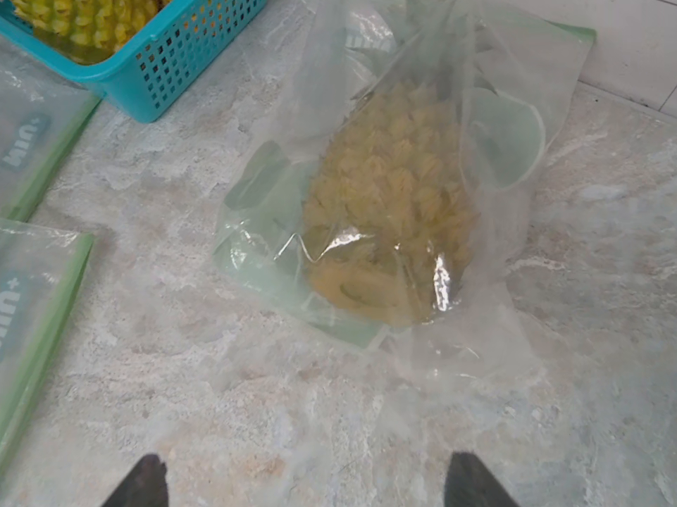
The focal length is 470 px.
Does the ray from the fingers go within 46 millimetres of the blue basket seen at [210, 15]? No.
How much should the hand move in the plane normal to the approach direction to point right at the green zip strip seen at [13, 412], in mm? Left: 219 millimetres; down: 198 millimetres.
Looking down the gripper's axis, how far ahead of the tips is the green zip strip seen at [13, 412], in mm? 188 millimetres.
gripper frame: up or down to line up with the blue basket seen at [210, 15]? Up.
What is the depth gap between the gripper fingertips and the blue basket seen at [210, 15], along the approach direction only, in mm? 408 millimetres.
